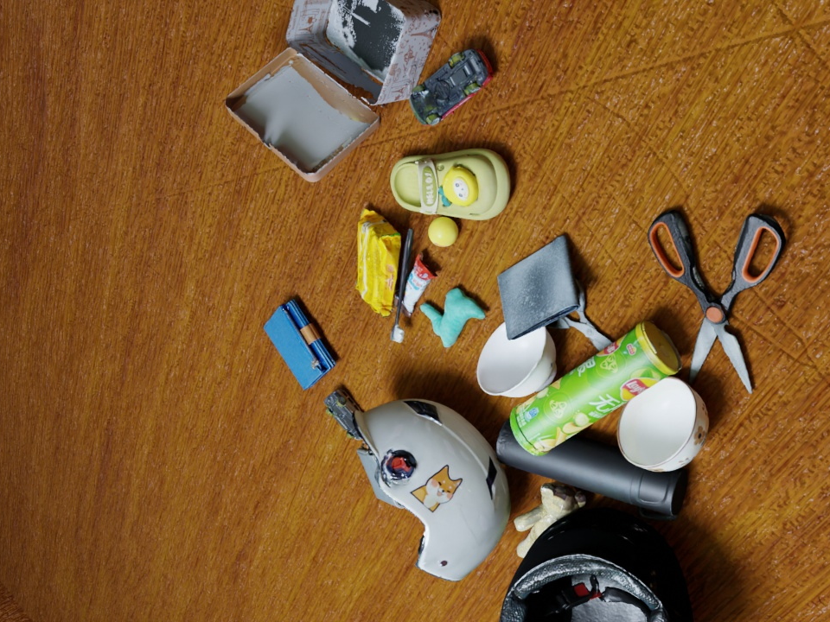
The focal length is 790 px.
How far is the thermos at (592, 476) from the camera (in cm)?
103.3
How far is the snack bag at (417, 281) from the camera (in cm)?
113.2
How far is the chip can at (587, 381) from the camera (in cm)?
96.5
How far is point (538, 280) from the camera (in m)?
0.986
